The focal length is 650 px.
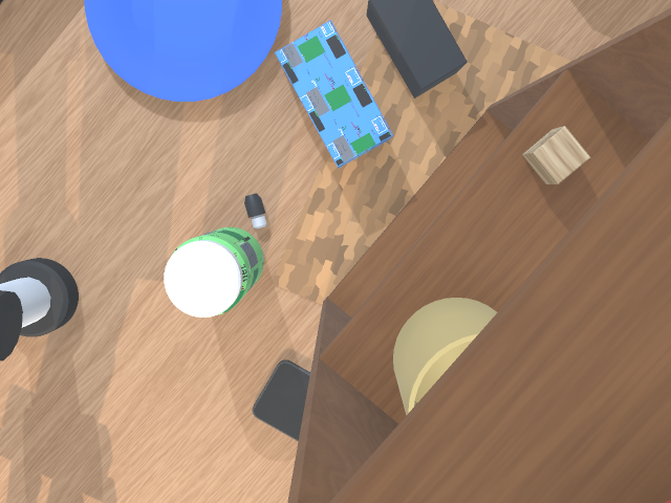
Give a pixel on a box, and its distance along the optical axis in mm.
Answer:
(333, 94), 637 mm

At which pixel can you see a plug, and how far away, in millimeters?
(255, 210), 704 millimeters

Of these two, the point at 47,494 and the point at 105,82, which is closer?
the point at 105,82

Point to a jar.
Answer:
(213, 271)

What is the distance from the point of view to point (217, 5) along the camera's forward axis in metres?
0.70

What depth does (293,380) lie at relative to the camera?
73.5 cm

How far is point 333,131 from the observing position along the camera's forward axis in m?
0.64

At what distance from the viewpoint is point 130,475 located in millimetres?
758

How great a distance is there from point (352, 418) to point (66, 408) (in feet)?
1.57

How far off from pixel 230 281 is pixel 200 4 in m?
0.32

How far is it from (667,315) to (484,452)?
0.244ft

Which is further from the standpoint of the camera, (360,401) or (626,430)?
(360,401)

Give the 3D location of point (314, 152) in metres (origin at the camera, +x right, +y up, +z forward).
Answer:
(-0.024, 0.110, 0.716)

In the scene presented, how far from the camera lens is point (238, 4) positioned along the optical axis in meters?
0.70

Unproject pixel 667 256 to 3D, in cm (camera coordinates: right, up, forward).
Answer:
(10.7, -0.2, 20.8)

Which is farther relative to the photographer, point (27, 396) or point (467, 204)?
point (27, 396)

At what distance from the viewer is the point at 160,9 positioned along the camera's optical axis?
69.8 cm

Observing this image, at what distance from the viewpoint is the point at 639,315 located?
21.0cm

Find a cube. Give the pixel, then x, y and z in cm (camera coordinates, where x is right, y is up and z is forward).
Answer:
(556, 155), at (14.6, 6.3, 42.8)

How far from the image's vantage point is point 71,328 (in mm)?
740

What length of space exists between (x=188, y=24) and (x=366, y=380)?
44.7 centimetres
